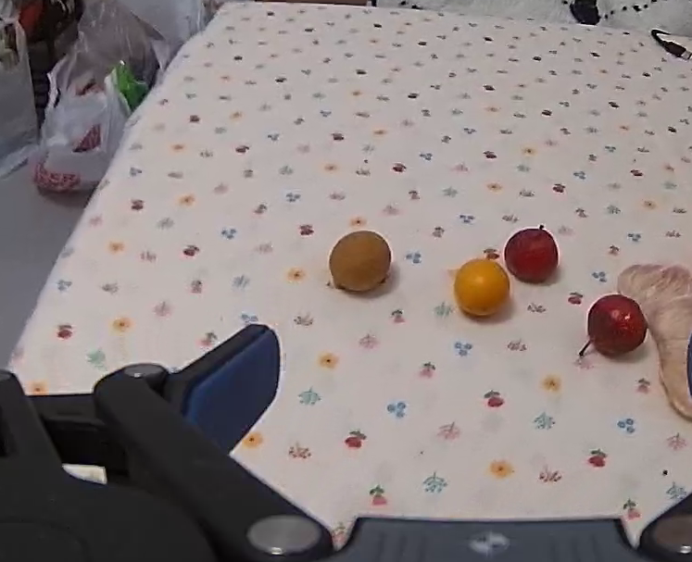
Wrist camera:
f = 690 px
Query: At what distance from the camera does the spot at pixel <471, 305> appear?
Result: Maybe 0.292 meters.
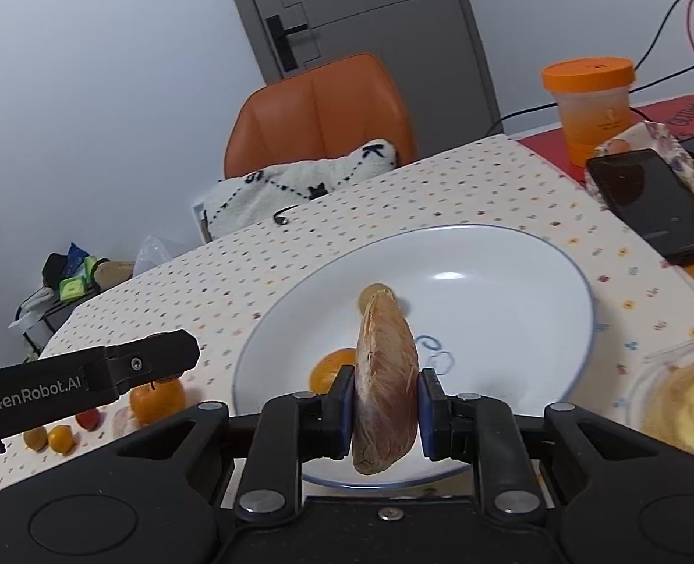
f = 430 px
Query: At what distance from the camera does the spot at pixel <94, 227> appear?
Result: Maybe 1.804 meters.
